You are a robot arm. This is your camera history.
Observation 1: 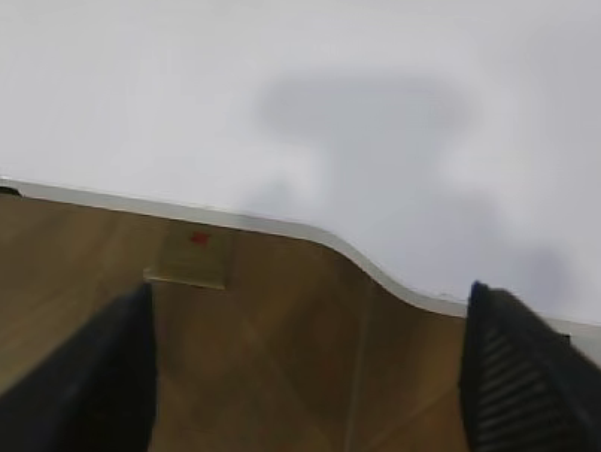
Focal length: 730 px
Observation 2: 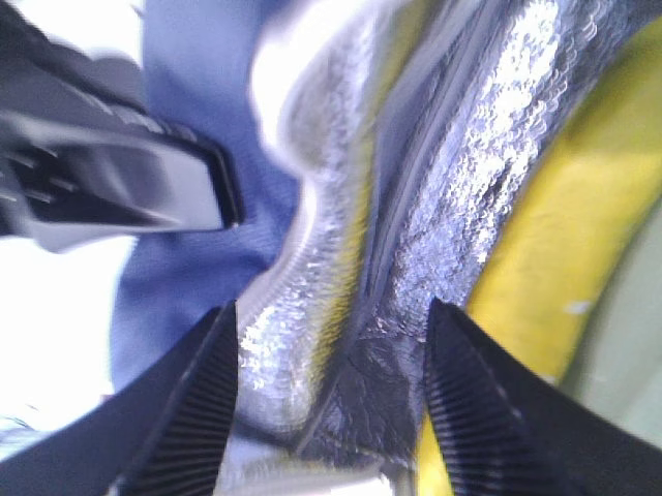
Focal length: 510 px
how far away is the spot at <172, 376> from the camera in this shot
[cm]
8.5 cm
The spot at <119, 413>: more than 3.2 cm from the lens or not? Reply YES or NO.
YES
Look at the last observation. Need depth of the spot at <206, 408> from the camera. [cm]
9.3 cm
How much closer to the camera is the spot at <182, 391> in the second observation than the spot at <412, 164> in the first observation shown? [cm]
25.5 cm
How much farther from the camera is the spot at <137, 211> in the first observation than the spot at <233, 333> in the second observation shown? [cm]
23.1 cm
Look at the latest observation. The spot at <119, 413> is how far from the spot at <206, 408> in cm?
2.1 cm
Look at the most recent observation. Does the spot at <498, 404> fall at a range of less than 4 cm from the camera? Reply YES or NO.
NO
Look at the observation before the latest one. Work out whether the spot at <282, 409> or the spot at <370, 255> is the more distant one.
the spot at <282, 409>
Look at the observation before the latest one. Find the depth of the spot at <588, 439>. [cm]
7.8 cm
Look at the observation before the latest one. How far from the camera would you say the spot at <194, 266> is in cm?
123.0 cm
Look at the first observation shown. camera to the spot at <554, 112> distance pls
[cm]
34.4 cm
